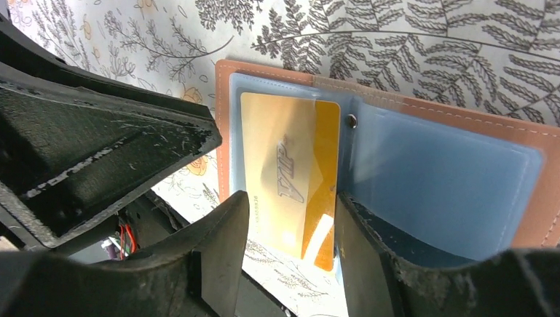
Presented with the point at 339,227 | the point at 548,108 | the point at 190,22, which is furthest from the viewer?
the point at 190,22

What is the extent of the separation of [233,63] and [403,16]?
89 mm

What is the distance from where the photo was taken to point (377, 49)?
122 millimetres

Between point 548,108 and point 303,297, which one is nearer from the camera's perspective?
point 548,108

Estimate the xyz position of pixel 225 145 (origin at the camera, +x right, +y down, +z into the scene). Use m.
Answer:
(-0.032, -0.008, 0.185)

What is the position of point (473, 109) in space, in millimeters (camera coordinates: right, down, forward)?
(68, -17, 108)

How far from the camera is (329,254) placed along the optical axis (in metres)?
0.159

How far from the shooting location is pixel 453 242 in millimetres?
114

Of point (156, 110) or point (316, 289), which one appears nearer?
point (156, 110)

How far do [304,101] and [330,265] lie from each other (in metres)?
0.087

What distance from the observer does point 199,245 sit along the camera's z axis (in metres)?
0.083

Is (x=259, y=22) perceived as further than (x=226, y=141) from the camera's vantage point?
No

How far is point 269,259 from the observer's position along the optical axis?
20.4 centimetres

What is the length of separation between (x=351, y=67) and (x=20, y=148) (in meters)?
0.138

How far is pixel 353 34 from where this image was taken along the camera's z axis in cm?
12.6

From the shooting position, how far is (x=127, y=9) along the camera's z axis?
213 mm

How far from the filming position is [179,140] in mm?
150

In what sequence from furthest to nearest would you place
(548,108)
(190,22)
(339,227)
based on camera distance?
(190,22), (339,227), (548,108)

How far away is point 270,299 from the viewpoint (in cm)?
21.6

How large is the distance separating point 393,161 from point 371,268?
56mm

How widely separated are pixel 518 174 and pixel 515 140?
0.037 ft

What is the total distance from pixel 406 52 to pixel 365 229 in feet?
0.225

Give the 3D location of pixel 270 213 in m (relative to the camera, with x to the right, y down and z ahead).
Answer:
(-0.005, 0.029, 0.168)
